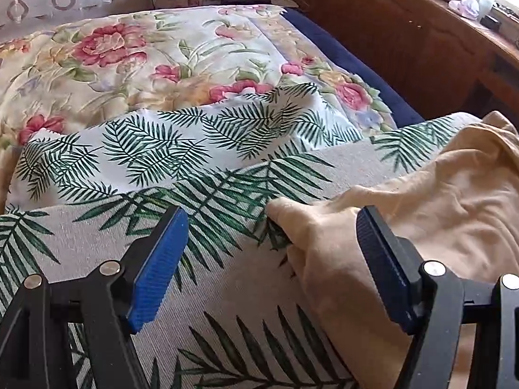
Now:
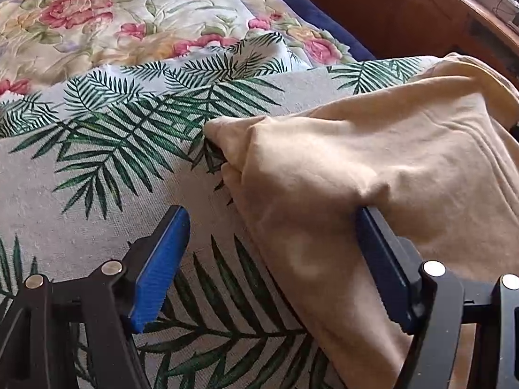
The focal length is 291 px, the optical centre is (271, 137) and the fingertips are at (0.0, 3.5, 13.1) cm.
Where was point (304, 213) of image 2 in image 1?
[359, 289]
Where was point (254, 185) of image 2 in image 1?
[318, 264]
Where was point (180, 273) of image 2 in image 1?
[251, 337]
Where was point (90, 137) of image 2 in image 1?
[158, 213]
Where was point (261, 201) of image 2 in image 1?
[323, 281]
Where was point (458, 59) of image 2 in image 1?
[489, 123]
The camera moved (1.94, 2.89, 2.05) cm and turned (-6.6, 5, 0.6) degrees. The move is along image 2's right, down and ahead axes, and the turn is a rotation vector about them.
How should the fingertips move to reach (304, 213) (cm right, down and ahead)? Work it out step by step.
Same point in image 1: (359, 289)
Lens distortion: too large to triangulate
Estimated depth ≈ 11.5 cm
Right of the camera = (x − centre x) × depth / focal length = (304 − 271) × 11.5 / 291 = 1.3 cm
Down from the camera = (y − centre y) × depth / focal length = (213 − 137) × 11.5 / 291 = 3.0 cm
From the fingertips = (right, down, depth) − fingertips = (1.3, 3.0, 11.5) − (0.0, 3.5, 13.1) = (1.3, -0.5, -1.6) cm
Between the fingers? yes
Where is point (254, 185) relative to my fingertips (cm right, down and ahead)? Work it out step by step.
Same point in image 1: (318, 264)
Lens distortion: too large to triangulate
Estimated depth ≈ 12.6 cm
Right of the camera = (x − centre x) × depth / focal length = (254 − 271) × 12.6 / 291 = -0.7 cm
Down from the camera = (y − centre y) × depth / focal length = (185 − 137) × 12.6 / 291 = 2.1 cm
From the fingertips = (right, down, depth) − fingertips = (-0.7, 2.1, 12.6) − (0.0, 3.5, 13.1) = (-0.7, -1.4, -0.5) cm
Between the fingers? maybe
